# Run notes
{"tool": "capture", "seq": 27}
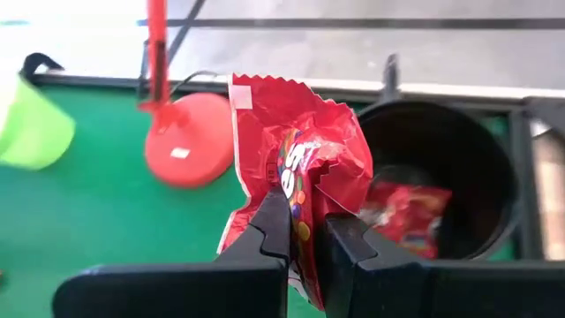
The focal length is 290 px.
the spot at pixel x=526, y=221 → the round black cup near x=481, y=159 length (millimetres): 104
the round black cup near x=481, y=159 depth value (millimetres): 249
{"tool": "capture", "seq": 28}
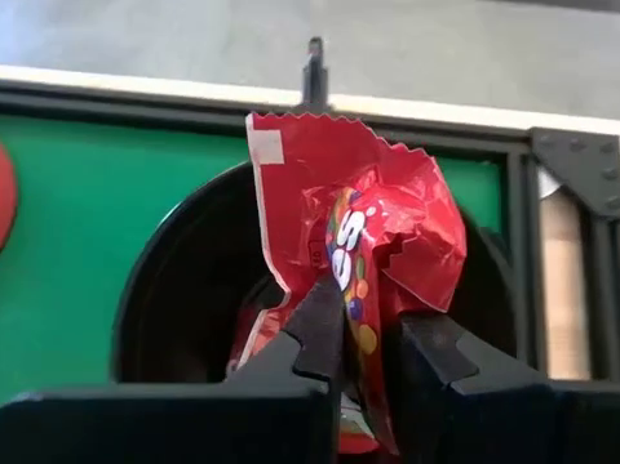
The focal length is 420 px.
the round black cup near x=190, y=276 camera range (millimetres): 193
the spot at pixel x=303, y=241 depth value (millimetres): 121
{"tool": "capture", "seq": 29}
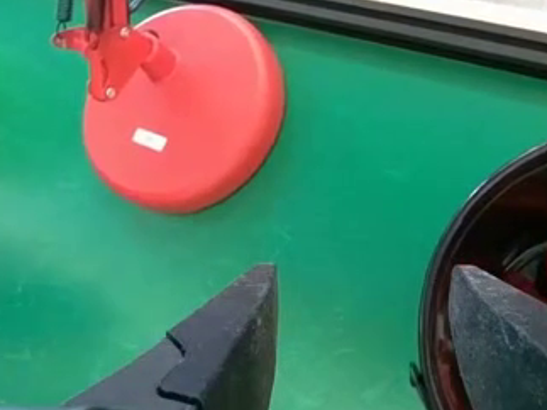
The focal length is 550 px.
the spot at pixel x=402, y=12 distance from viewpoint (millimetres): 342
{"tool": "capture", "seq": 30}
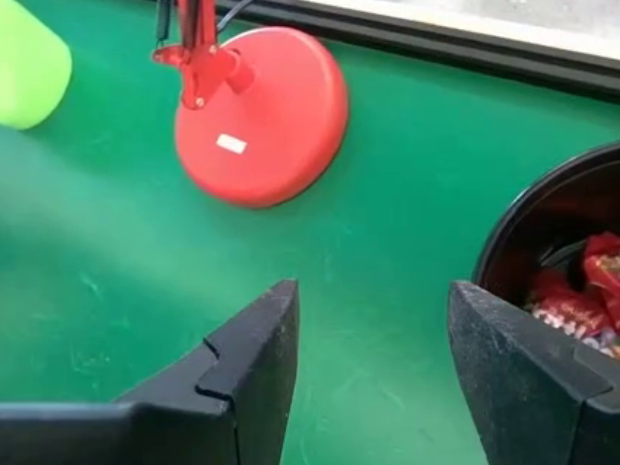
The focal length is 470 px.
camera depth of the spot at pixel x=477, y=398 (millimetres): 88
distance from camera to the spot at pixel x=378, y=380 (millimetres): 311
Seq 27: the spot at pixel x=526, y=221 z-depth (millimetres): 288
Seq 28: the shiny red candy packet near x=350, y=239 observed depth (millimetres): 95
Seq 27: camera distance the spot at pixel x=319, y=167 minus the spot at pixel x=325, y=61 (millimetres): -1427
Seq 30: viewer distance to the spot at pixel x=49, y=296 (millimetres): 454
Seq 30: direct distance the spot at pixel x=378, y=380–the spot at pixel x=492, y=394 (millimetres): 240
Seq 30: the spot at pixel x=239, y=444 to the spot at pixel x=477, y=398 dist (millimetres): 48
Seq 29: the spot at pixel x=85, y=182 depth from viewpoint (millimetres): 422
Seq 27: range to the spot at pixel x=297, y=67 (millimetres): 1543
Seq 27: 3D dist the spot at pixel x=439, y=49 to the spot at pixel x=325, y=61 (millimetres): 551
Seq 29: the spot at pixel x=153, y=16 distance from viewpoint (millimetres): 397
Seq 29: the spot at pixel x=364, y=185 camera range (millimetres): 335
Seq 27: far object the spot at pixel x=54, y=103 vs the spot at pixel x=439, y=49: spot at pixel x=439, y=49
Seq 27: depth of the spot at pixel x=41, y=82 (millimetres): 589
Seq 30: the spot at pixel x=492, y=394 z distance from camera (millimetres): 81
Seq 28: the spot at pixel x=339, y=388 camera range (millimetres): 74
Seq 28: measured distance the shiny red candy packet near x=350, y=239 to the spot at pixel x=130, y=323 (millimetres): 101
